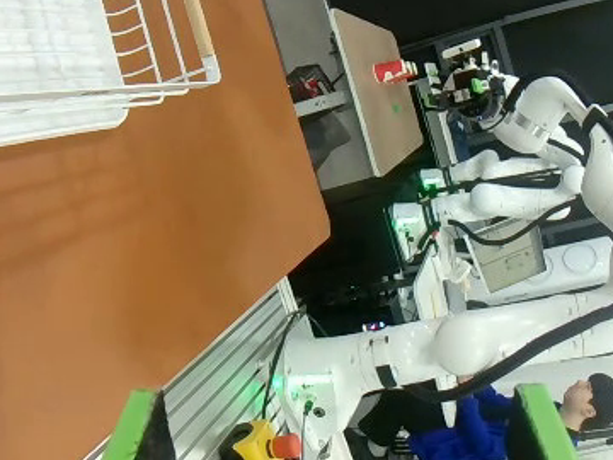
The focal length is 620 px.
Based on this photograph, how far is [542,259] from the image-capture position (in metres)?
3.02

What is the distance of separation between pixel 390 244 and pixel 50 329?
169.1cm

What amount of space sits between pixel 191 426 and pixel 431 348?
41.3 cm

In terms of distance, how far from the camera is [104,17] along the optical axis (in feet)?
2.22

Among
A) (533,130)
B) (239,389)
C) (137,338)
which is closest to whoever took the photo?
(137,338)

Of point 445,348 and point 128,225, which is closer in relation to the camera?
point 128,225

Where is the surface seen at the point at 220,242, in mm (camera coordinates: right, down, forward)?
(-116, 17, 827)

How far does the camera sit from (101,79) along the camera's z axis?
2.132ft

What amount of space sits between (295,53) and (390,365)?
3228 mm

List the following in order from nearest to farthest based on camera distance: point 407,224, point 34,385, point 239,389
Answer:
point 34,385 < point 239,389 < point 407,224

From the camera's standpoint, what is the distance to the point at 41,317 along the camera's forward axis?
1.646ft

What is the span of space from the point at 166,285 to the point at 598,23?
441.7cm

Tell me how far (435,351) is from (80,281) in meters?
0.61

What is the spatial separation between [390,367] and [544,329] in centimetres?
27.3

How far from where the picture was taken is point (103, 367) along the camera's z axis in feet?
1.84

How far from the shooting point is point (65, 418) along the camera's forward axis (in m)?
0.50

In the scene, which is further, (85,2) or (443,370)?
(443,370)

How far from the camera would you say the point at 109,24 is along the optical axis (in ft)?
2.25

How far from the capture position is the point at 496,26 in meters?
4.38

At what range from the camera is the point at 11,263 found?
0.48m

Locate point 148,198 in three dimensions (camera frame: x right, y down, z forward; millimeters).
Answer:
(-181, -36, 695)

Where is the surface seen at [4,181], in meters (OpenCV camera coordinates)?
(-0.263, -0.042, 0.494)

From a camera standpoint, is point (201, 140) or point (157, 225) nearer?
point (157, 225)
